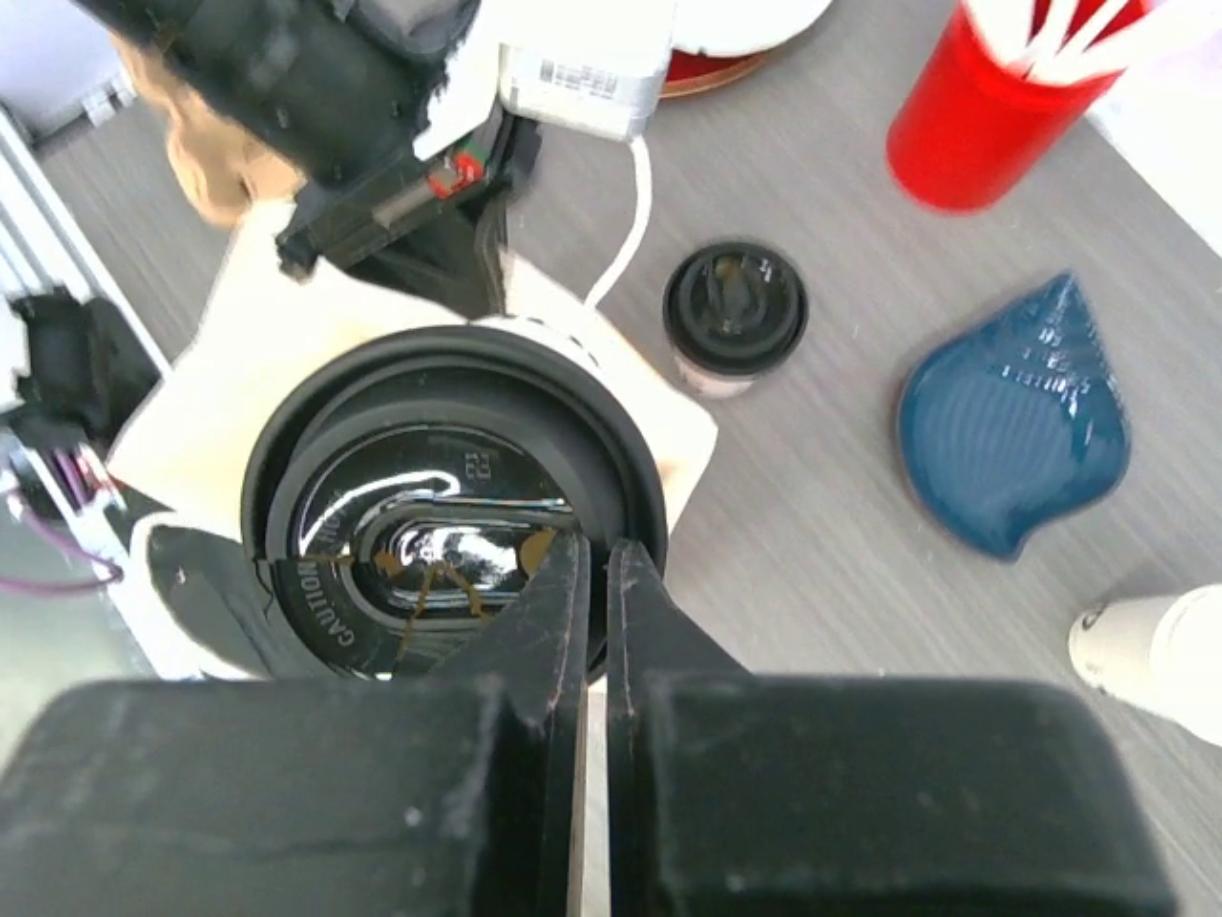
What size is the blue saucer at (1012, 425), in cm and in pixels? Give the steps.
Real span ~ 16.9 cm
Edges: (914, 492), (1109, 372)
Span in pixels = sqrt((1109 - 914)**2 + (492 - 372)**2) = 229 px
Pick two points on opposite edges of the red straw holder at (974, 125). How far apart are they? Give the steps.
Real span ~ 9.7 cm
Edges: (917, 82), (1043, 151)
Span in pixels = sqrt((1043 - 917)**2 + (151 - 82)**2) = 144 px
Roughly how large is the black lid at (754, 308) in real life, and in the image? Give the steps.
Real span ~ 8.7 cm
Edges: (665, 308), (806, 308)
Span in pixels = 806 - 665 = 141 px
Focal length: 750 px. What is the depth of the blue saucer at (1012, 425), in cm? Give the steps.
Depth = focal length * real span / span in pixels = 750 * 16.9 / 229 = 55.3 cm
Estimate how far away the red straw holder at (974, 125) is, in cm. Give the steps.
Depth = focal length * real span / span in pixels = 750 * 9.7 / 144 = 50.5 cm
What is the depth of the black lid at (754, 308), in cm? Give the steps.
Depth = focal length * real span / span in pixels = 750 * 8.7 / 141 = 46.3 cm
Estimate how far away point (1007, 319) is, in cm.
54.0
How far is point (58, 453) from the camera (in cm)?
57.0
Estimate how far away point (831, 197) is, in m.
0.587
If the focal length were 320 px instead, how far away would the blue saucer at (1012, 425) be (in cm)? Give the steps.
Depth = focal length * real span / span in pixels = 320 * 16.9 / 229 = 23.6 cm
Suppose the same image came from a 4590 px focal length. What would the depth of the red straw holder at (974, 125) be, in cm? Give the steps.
Depth = focal length * real span / span in pixels = 4590 * 9.7 / 144 = 309.2 cm
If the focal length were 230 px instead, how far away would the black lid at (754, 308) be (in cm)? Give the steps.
Depth = focal length * real span / span in pixels = 230 * 8.7 / 141 = 14.2 cm
